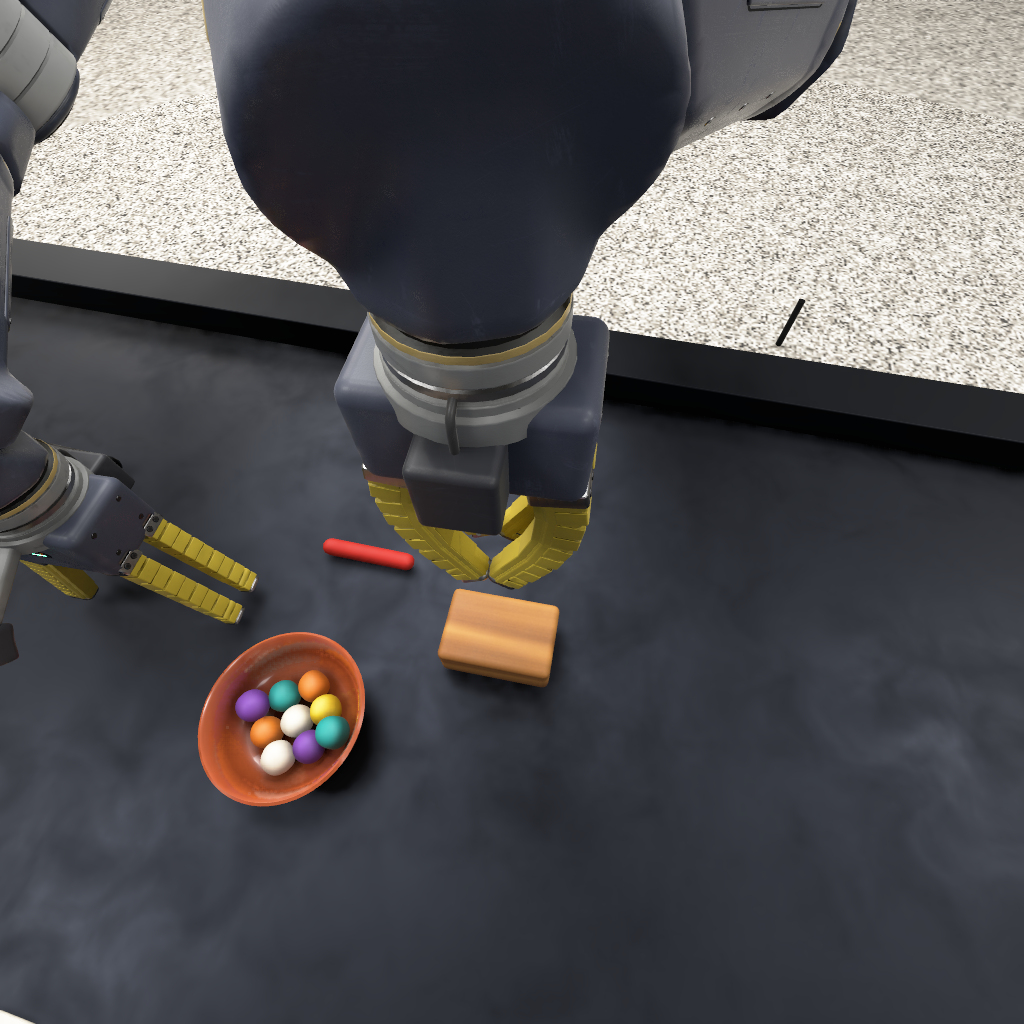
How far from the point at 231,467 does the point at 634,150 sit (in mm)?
549

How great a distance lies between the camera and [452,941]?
0.346 meters

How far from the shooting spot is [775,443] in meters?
0.552

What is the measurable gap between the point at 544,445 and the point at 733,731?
348mm

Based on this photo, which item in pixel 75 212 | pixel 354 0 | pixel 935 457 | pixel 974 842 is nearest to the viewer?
pixel 354 0

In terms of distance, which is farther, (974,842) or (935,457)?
(935,457)

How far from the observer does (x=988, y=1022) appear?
32.1 centimetres

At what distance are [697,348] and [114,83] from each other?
13.969 feet

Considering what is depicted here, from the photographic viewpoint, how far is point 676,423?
56.8 centimetres

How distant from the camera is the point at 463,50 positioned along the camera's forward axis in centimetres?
7.6

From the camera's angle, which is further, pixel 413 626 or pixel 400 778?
pixel 413 626

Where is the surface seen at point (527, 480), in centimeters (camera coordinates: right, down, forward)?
(0.6, -1.2, 19.3)

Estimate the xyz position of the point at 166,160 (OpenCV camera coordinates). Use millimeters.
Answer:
(-1726, -1756, 2578)

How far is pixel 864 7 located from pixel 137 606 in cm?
531.6

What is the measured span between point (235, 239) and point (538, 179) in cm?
268.0

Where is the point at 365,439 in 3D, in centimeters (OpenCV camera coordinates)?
(-5.3, -2.6, 18.7)

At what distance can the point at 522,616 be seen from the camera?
1.372ft

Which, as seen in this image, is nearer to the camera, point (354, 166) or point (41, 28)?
point (354, 166)

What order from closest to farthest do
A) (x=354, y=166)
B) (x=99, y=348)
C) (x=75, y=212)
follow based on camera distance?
(x=354, y=166), (x=99, y=348), (x=75, y=212)

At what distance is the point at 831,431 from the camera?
54.5 cm

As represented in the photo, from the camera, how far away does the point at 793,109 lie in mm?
2744

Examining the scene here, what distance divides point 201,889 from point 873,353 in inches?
88.18

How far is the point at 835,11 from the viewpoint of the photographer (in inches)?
8.50
